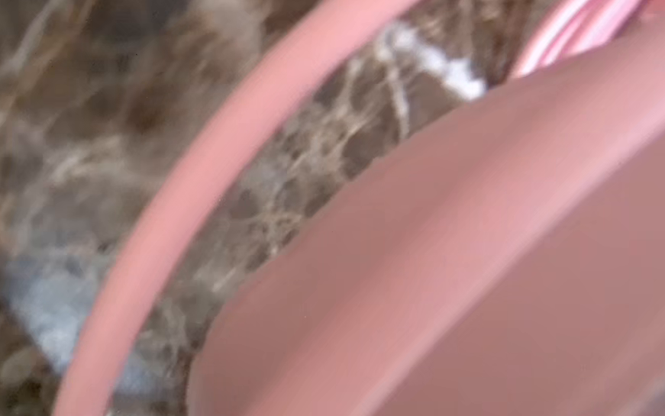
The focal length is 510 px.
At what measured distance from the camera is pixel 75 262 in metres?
0.08

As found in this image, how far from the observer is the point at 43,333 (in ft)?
0.26

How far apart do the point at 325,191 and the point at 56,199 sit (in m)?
0.06

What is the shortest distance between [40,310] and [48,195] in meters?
0.02

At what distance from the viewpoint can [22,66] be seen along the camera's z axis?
59 mm

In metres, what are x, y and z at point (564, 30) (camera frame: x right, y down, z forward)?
(0.049, -0.038, 0.132)

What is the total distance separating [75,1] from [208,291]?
5.9 cm

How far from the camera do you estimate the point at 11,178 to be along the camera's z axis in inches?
2.52

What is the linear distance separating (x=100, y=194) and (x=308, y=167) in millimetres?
44

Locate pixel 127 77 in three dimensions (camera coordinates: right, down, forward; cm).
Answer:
(-3.0, -1.8, 7.0)

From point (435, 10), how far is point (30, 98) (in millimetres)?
82

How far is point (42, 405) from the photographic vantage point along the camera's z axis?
0.279 ft

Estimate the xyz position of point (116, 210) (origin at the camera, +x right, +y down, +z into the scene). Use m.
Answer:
(-0.035, 0.001, 0.079)

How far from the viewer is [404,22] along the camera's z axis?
0.11m

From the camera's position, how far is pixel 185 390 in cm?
11.0

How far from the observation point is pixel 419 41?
4.41 inches

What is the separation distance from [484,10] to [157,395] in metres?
0.10

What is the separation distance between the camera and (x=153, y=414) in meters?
0.11
